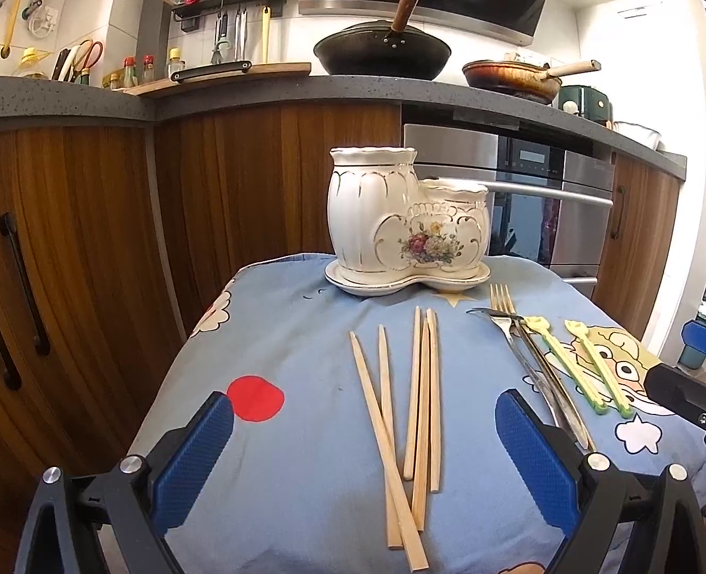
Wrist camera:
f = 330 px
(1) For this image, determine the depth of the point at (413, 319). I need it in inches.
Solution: I'd estimate 11.6 inches.
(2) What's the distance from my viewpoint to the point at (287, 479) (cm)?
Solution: The camera is 14.1 centimeters from the point at (287, 479).
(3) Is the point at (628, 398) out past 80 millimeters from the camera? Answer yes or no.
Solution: Yes
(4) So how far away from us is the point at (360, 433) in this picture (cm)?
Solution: The point at (360, 433) sits about 17.1 centimeters away.
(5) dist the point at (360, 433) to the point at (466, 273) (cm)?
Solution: My estimate is 22.1 centimeters.
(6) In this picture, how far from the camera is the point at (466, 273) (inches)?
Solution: The point at (466, 273) sits about 13.1 inches away.
